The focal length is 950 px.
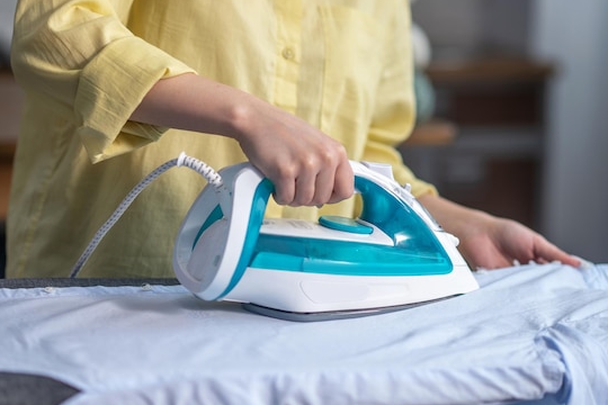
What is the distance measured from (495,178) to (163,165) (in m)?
3.16

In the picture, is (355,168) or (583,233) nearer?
(355,168)

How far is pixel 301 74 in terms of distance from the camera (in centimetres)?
111

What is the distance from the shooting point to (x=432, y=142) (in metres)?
2.98

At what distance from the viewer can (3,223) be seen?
325cm

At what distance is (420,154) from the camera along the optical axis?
3621mm

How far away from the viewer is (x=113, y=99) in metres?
0.87

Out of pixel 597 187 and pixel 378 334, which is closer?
pixel 378 334

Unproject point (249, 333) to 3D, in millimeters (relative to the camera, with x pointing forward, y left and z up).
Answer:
(833, 48, -115)

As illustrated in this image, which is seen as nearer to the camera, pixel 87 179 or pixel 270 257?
pixel 270 257

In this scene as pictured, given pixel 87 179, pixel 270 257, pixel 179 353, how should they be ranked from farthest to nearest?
pixel 87 179 > pixel 270 257 > pixel 179 353

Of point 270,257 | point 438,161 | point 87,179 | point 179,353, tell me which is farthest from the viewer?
point 438,161

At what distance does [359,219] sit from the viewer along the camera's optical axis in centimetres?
104

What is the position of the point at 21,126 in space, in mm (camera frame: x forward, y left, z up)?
(1145, 340, 92)

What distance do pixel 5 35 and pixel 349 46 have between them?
2.72 meters

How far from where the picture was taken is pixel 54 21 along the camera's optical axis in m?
0.89

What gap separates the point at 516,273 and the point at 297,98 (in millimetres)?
323

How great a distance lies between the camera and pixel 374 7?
1209 mm

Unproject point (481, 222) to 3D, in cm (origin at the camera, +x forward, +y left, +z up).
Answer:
(118, -22, -2)

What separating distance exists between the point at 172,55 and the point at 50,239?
262 mm

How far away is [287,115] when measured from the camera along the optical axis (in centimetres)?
87

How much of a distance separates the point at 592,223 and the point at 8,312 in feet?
12.2

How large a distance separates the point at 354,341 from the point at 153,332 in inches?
6.8
